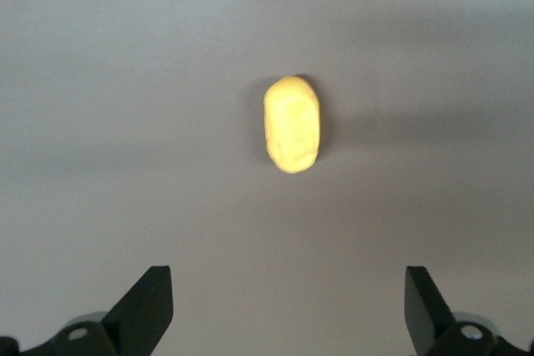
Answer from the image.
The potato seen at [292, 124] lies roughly 0.210 m from the fingertips.
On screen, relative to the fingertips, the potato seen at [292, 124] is higher.
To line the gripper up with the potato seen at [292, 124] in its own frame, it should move 0.010 m left and 0.061 m up.
